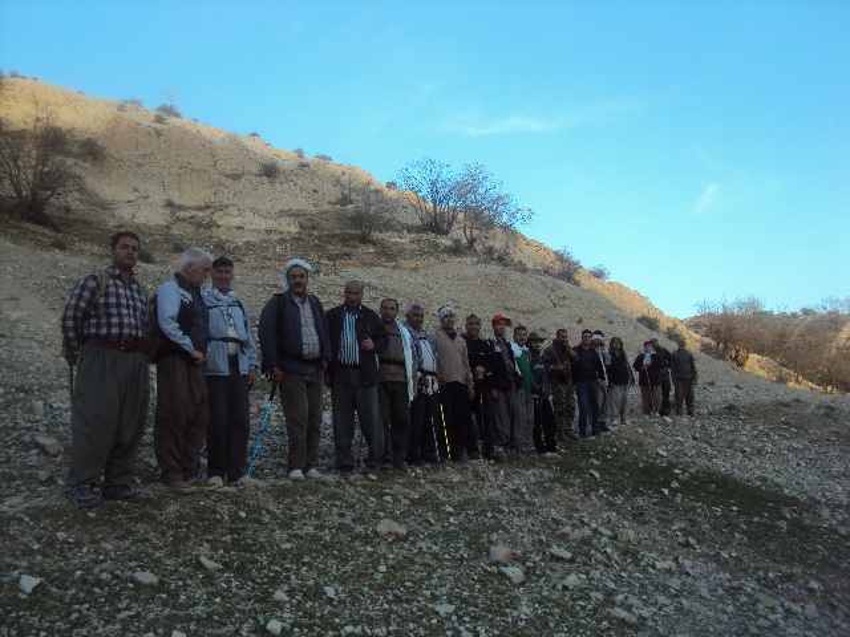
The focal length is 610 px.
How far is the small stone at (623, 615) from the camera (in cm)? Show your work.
Edges: (609, 609), (637, 622)
True size ≈ 19.2 cm
Apparent size = √((637 − 609)² + (622 − 609)²) = 31 px
Distance = focal length × true size / apparent size = 610 × 19.2 / 31 = 377.8 cm
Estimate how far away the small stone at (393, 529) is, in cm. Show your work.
Edges: (376, 526), (407, 531)
True size ≈ 22.8 cm
Apparent size = √((407 − 376)² + (531 − 526)²) = 31 px
Distance = focal length × true size / apparent size = 610 × 22.8 / 31 = 448.6 cm
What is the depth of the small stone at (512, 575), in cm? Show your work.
Edges: (502, 566), (520, 584)
True size ≈ 16.9 cm
Apparent size = √((520 − 502)² + (584 − 566)²) = 25 px
Distance = focal length × true size / apparent size = 610 × 16.9 / 25 = 412.4 cm
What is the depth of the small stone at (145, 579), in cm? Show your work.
Edges: (132, 574), (158, 582)
True size ≈ 14.3 cm
Apparent size = √((158 − 132)² + (582 − 574)²) = 27 px
Distance = focal length × true size / apparent size = 610 × 14.3 / 27 = 323.1 cm
